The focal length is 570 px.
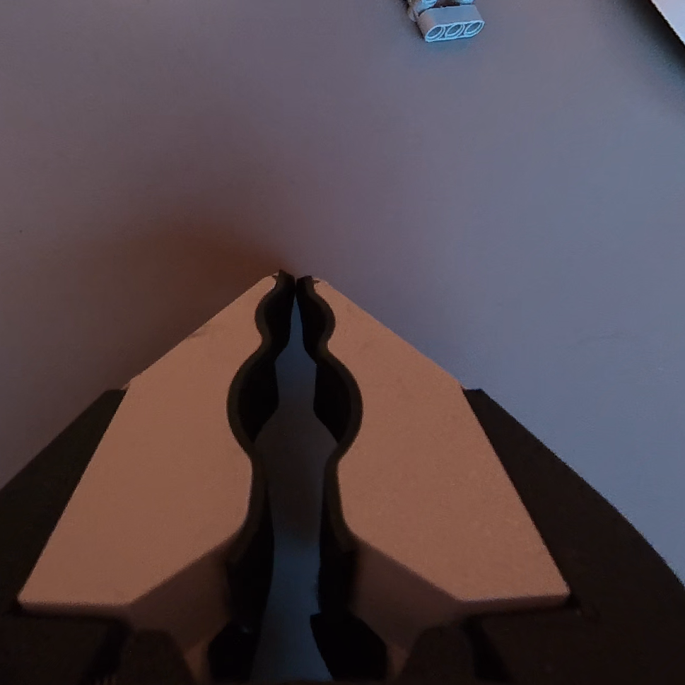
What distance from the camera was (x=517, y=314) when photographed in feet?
0.581

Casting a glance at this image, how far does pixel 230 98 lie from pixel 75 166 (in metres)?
0.050

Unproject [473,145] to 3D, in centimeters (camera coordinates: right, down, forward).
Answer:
(4.3, -6.5, 19.0)

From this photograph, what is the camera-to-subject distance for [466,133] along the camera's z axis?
19.1 cm

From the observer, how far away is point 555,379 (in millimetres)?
175

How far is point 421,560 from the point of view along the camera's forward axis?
70 mm

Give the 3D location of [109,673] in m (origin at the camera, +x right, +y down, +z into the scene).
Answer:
(-0.025, 0.035, 0.059)

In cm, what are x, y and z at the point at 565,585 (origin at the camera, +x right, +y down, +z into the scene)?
(2.6, 2.8, 6.8)

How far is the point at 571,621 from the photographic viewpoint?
0.213ft

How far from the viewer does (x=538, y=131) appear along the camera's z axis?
201 millimetres

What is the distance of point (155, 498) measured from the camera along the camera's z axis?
0.076 meters

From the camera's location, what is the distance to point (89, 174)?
0.482ft

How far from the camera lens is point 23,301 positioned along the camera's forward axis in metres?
0.133
